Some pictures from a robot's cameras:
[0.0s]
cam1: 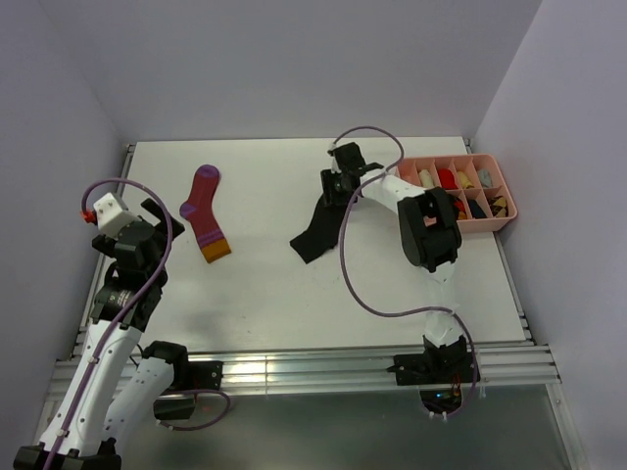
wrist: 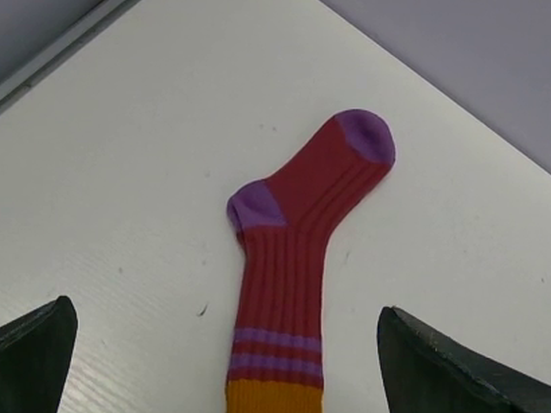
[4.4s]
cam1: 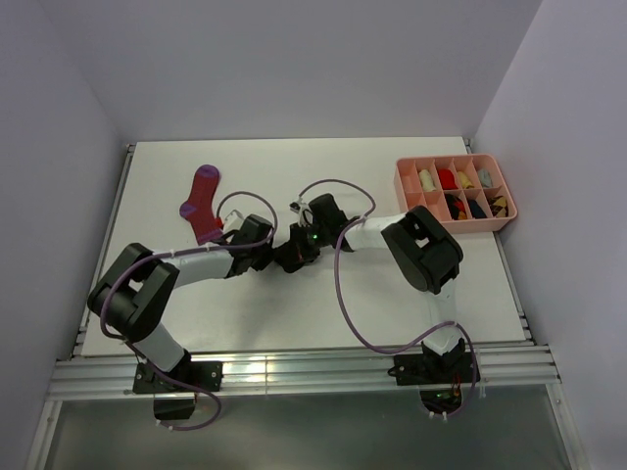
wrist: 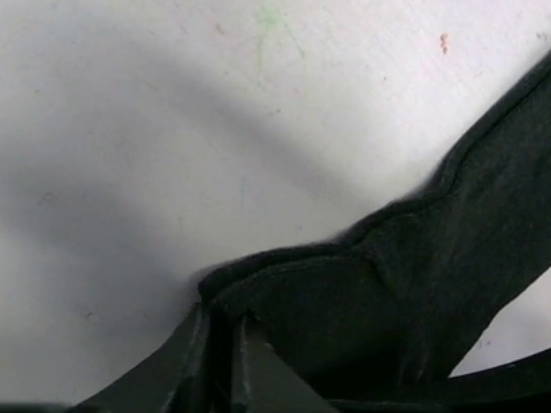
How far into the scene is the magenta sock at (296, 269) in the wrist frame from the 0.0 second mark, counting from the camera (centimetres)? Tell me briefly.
43.5 cm.
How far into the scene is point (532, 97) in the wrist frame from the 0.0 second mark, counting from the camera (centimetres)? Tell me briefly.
It's roughly 58.4 cm from the lens.
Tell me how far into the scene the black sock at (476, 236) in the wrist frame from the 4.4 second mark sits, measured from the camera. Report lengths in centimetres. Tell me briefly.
Somewhere near 20.0 cm.
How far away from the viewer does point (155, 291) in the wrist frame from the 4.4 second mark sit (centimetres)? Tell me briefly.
14.1 cm from the camera.
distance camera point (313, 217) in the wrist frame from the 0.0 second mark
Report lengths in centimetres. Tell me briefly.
46.8 cm.
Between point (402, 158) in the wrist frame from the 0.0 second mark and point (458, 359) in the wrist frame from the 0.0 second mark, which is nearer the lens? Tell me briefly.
Point (458, 359) in the wrist frame from the 0.0 second mark, by the look of it.
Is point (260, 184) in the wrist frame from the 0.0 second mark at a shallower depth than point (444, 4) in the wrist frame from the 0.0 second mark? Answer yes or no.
Yes.
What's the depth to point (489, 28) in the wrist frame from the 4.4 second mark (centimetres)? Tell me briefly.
Its depth is about 17.8 cm.
